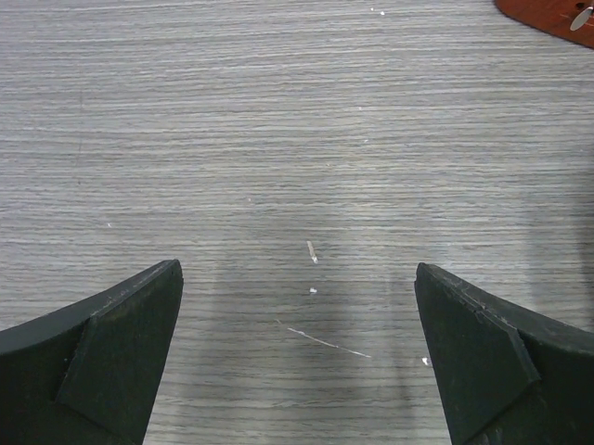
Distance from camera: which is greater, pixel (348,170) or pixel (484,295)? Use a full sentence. Between pixel (348,170) and pixel (484,295), the more distant from the lens is pixel (348,170).
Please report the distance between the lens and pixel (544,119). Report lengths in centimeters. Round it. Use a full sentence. Seen from the camera, pixel (544,119) lies at a depth of 20 centimeters.
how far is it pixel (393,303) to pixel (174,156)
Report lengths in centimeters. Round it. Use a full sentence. Taking depth into account, pixel (393,303) and pixel (174,156) are 13 centimeters apart.
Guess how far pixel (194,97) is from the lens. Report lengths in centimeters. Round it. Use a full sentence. The camera is separated from pixel (194,97) by 22 centimeters.
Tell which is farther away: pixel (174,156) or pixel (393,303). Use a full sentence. Between pixel (174,156) and pixel (393,303), the object deeper in the scene is pixel (174,156).
